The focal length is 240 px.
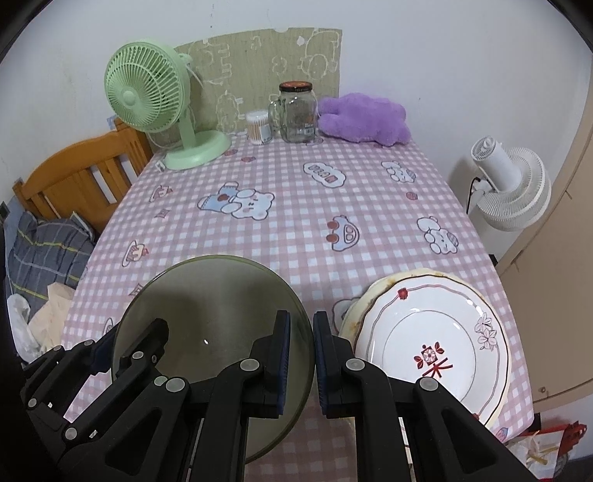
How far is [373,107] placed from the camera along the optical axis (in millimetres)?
474

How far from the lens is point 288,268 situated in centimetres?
30.4

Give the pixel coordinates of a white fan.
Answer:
(511, 186)

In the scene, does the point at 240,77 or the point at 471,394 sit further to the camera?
the point at 240,77

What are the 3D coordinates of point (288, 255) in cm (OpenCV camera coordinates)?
(-1.0, 1.9, 31.6)

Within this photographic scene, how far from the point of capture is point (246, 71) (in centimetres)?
47.4

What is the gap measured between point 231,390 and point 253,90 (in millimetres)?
631

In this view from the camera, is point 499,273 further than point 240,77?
Yes

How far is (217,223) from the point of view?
1.185 ft

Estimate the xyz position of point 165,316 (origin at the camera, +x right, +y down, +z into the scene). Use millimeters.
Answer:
(-90, 50, 140)

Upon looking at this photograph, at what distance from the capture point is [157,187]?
1.465ft

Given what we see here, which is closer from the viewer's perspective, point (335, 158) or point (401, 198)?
point (401, 198)

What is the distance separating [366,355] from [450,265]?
0.211 metres

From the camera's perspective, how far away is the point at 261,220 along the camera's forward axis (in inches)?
14.22

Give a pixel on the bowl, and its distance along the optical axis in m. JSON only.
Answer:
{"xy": [212, 302], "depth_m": 0.148}

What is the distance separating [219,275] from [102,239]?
395mm

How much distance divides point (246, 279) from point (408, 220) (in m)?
0.306

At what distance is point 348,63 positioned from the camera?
45.9 cm

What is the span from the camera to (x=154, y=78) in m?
0.281
